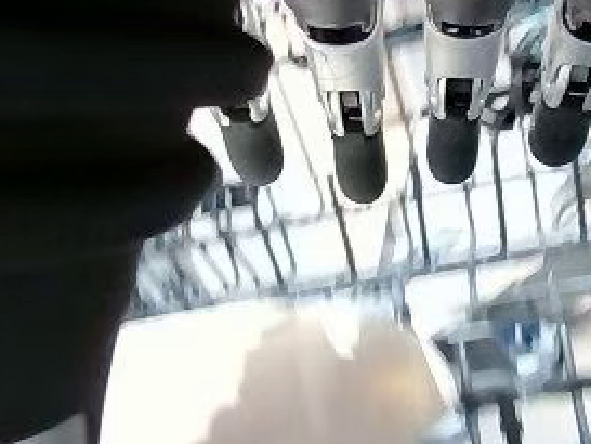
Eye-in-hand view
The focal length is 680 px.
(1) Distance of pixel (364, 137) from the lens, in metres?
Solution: 0.190 m.
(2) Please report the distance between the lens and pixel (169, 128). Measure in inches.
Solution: 2.6 in.
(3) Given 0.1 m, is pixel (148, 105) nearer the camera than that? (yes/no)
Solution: Yes.
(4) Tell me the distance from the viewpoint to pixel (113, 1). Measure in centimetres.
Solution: 5.7 cm.
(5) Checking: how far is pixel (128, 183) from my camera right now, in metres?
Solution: 0.064 m.
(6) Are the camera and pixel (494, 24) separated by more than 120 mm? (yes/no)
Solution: Yes.
